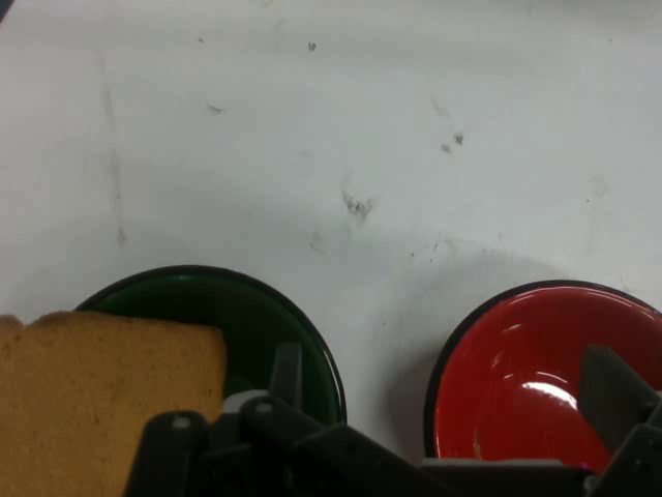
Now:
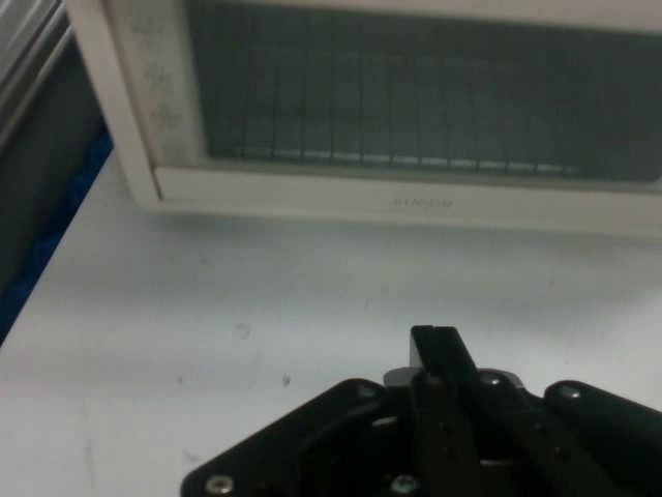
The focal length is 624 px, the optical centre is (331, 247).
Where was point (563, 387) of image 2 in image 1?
on the gripper
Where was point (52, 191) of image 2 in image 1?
out of view
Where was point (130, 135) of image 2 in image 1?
out of view
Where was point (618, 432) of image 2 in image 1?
out of view
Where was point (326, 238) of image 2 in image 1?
out of view
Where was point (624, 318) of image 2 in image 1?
out of view
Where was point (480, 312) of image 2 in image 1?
out of view
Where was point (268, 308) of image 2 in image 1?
out of view
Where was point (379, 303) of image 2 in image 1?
out of view
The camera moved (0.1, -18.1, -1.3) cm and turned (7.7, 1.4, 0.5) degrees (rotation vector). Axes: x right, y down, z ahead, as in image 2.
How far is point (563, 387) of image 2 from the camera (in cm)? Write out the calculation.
Same point in image 1: it moves with the camera, so can't triangulate
Depth ≈ 13.9 cm
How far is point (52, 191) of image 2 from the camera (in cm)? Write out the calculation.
Same point in image 1: out of view, so can't triangulate
Depth ≈ 76.7 cm
